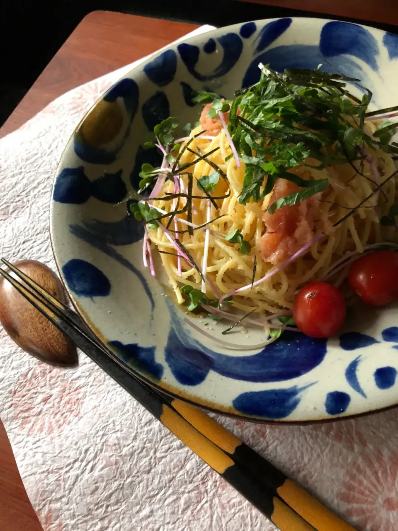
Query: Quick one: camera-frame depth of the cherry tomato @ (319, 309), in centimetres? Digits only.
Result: 31.5
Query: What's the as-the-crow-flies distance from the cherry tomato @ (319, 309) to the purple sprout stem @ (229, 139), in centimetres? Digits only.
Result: 10.8
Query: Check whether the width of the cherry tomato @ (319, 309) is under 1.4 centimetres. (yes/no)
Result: No
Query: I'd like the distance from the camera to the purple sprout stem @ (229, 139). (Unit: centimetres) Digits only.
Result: 35.0
